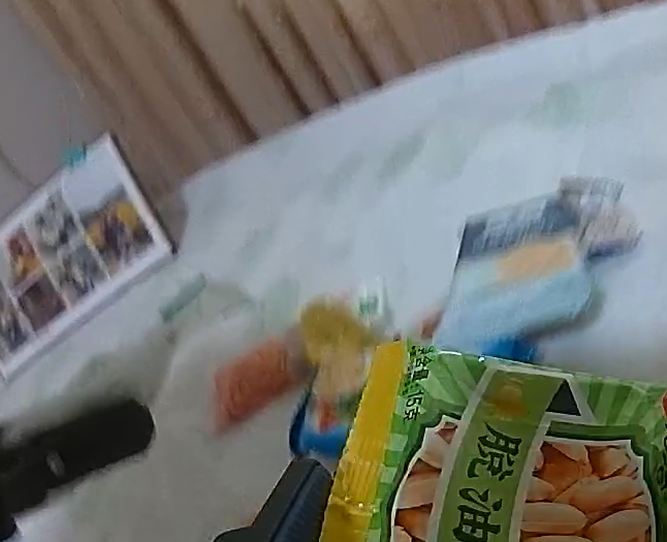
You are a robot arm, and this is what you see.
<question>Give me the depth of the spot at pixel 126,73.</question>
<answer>1270mm.</answer>
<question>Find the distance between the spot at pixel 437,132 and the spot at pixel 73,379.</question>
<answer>380mm.</answer>
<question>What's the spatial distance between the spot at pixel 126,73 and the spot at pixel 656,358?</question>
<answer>1292mm.</answer>
